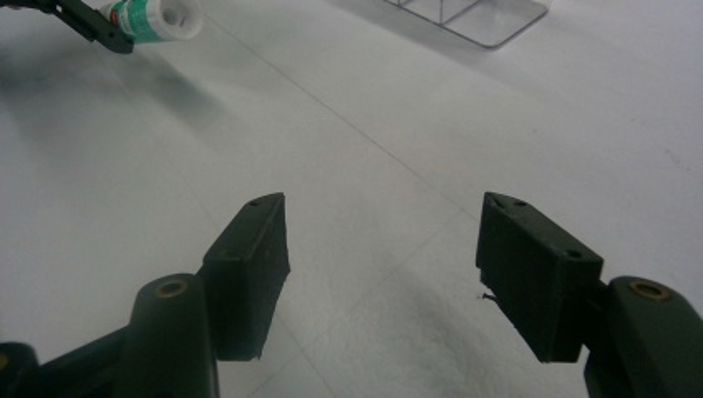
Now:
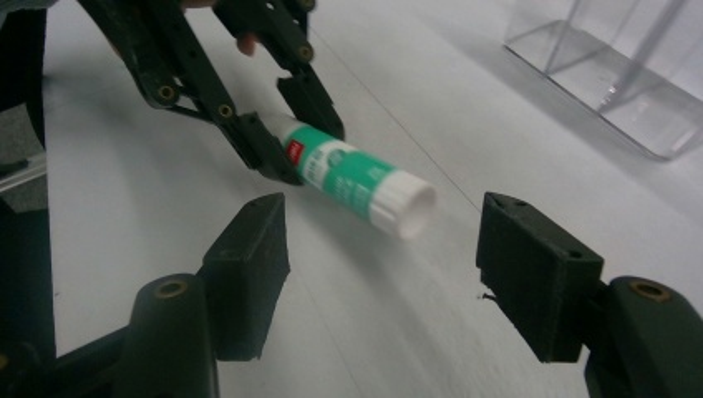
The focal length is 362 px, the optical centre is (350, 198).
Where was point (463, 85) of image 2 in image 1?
[331, 29]
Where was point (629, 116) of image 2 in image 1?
[467, 22]
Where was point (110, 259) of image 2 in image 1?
[32, 229]
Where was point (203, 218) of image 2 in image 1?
[112, 179]
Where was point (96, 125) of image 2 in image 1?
[13, 130]
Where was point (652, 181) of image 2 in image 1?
[484, 66]
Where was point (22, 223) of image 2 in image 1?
out of view
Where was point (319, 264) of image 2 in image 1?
[211, 190]
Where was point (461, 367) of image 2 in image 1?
[328, 236]
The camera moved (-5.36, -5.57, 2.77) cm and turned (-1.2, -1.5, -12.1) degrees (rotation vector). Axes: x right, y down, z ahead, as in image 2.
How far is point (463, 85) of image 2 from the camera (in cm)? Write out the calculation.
Match in image 1: (331, 29)
Lens distortion: small
Without the rotation = (331, 29) rotated by (1.2, 1.5, 12.1) degrees = (377, 20)
Disparity in x = 377 - 463 = -86 px
Pixels from centre = 377 - 350 = 27 px
Depth = (focal length × move right - pixels from centre × move ahead) / disparity = (362 × (-5.36) - 27 × 2.77) / (-86) = (-1940.32 - 74.79) / (-86) = -2015.11 / (-86) = 23.4 cm
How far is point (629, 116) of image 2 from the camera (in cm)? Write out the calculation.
Match in image 1: (467, 22)
Lens distortion: small
Without the rotation = (467, 22) rotated by (1.2, 1.5, 12.1) degrees = (515, 41)
Disparity in x = 515 - 629 = -114 px
Pixels from centre = 515 - 350 = 165 px
Depth = (focal length × move right - pixels from centre × move ahead) / disparity = (362 × (-5.36) - 165 × 2.77) / (-114) = (-1940.32 - 457.05) / (-114) = -2397.37 / (-114) = 21.0 cm
